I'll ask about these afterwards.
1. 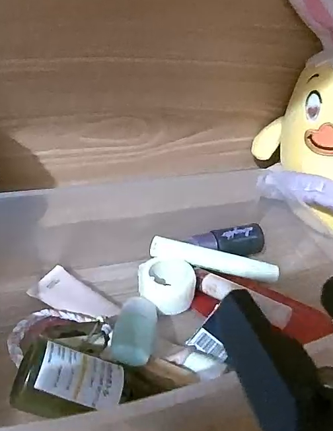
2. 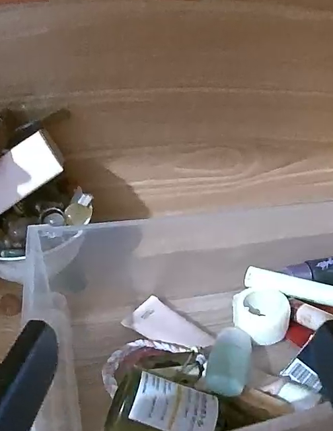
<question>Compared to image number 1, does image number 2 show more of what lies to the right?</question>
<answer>no</answer>
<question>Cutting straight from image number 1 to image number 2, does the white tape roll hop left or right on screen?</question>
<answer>right</answer>
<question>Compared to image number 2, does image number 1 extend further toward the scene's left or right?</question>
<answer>right</answer>
